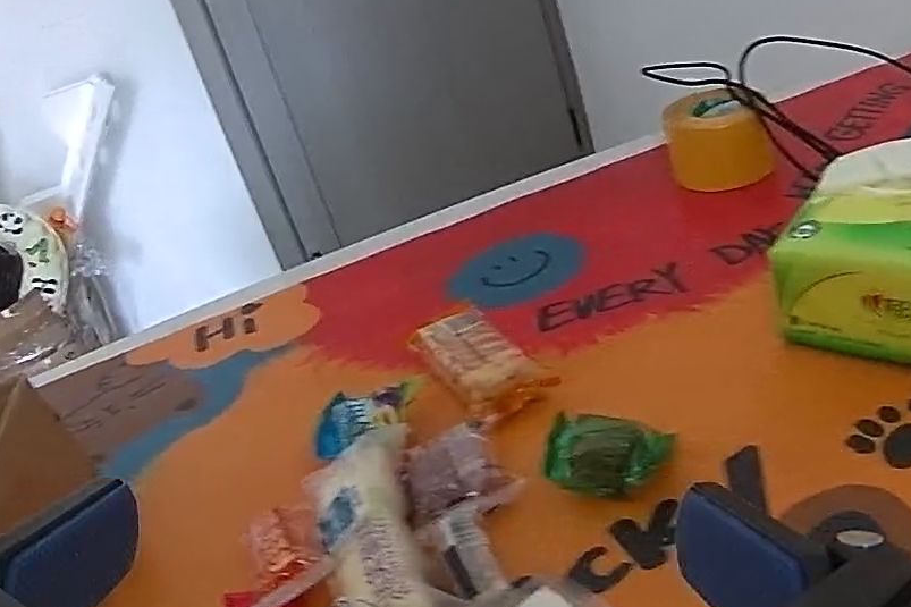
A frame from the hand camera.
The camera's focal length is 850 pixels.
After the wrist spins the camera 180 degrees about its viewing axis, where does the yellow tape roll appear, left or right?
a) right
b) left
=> b) left
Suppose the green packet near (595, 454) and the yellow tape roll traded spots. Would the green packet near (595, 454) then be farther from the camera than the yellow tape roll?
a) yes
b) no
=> a) yes
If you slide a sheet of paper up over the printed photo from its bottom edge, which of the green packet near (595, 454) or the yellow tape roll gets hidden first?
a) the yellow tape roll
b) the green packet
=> b) the green packet
